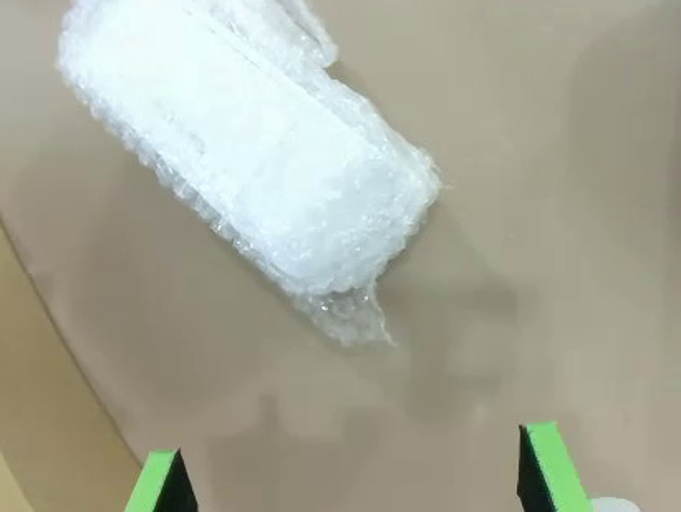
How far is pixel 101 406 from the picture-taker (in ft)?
0.861

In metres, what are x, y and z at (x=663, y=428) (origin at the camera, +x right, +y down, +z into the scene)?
(0.136, 0.072, 0.222)

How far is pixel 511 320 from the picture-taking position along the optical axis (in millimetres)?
240

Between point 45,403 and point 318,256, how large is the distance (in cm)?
13.7

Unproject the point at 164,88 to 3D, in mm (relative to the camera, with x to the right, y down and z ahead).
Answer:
(-58, -55, 188)

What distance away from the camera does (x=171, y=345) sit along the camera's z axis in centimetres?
26.2

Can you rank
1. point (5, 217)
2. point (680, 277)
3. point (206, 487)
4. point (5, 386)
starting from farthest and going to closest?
point (5, 217)
point (206, 487)
point (680, 277)
point (5, 386)

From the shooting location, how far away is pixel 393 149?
17.9 cm

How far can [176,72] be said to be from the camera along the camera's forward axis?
0.614 feet

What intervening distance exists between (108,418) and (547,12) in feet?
0.916

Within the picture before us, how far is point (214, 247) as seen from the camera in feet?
0.870

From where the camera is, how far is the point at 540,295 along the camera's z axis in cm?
23.9

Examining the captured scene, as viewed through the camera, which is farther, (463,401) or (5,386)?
(463,401)

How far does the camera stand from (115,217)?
0.276 metres

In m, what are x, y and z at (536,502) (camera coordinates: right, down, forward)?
(0.042, 0.053, 0.118)

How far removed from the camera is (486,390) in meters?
0.237

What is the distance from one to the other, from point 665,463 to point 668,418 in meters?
0.019

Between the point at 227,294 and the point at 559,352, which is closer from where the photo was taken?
the point at 559,352

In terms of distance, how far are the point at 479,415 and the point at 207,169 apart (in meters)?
0.144

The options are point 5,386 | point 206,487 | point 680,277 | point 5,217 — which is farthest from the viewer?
point 5,217

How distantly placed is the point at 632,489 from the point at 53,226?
0.977 ft

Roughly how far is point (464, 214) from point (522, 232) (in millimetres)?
26
